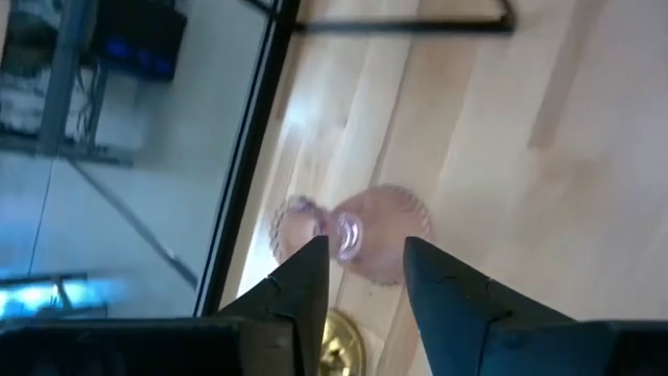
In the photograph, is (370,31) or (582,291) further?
(370,31)

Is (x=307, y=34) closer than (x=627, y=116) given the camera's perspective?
No

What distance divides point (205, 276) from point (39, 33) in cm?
275.6

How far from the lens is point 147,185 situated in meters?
2.317

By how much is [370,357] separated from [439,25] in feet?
0.759

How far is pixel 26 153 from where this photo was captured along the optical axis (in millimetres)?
2115

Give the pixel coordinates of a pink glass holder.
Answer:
[359, 232]

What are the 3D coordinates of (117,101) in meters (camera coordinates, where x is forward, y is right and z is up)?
(2.753, -1.805, 0.737)

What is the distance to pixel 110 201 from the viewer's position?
2.696 m

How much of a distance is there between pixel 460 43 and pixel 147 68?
2438 mm

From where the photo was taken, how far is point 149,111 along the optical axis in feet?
7.906

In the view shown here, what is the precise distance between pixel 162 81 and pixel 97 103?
0.573 metres

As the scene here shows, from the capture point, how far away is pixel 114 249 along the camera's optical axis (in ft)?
8.364

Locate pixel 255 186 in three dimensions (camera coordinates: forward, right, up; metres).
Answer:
(0.332, -0.080, 0.005)

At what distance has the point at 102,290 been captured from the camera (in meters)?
2.608

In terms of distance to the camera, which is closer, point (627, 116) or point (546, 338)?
point (546, 338)

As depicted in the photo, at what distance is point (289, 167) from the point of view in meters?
0.304

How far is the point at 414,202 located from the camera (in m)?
0.225
